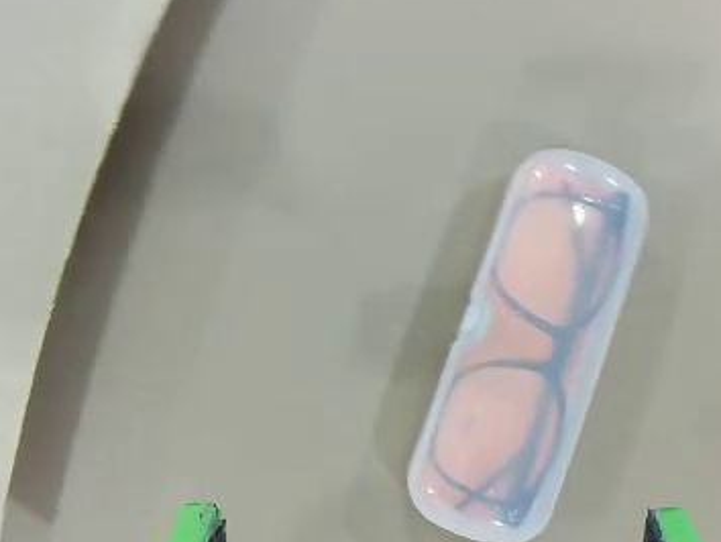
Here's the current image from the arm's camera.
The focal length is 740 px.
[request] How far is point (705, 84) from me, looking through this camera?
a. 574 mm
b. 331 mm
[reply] b.
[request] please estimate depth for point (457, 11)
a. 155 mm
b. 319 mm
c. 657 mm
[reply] b.
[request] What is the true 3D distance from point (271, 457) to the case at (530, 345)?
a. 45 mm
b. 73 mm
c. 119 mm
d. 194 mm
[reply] c.
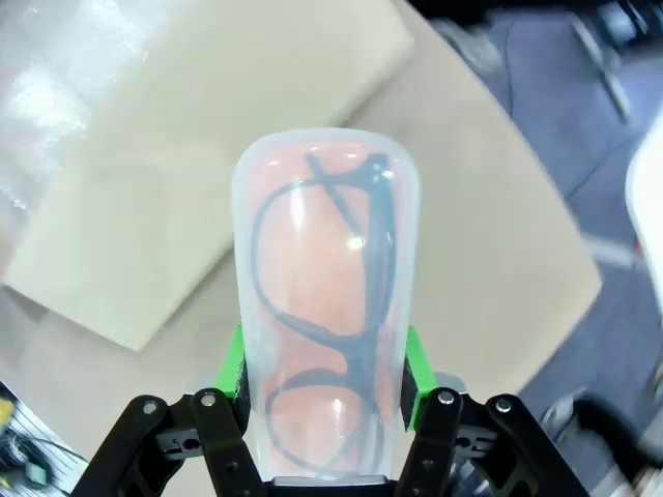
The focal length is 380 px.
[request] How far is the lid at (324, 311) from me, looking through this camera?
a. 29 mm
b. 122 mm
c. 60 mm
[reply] b.
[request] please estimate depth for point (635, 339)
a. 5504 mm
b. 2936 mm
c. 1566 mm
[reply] c.
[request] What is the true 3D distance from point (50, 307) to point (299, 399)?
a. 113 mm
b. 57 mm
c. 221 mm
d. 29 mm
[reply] c.
